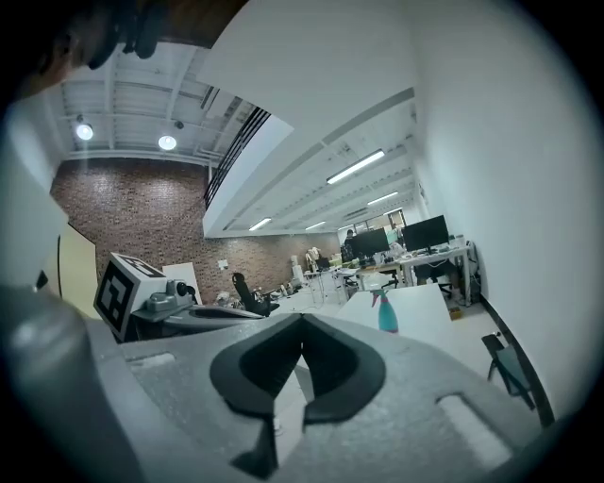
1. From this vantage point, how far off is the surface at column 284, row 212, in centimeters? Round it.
roughly 461 cm
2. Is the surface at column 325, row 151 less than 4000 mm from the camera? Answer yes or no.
yes
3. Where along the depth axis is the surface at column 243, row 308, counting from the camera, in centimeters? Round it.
roughly 359 cm
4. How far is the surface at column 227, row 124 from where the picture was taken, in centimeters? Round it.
roughly 323 cm
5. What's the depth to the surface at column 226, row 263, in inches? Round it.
roughly 165 in
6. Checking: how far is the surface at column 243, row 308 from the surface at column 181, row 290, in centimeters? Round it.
roughly 419 cm
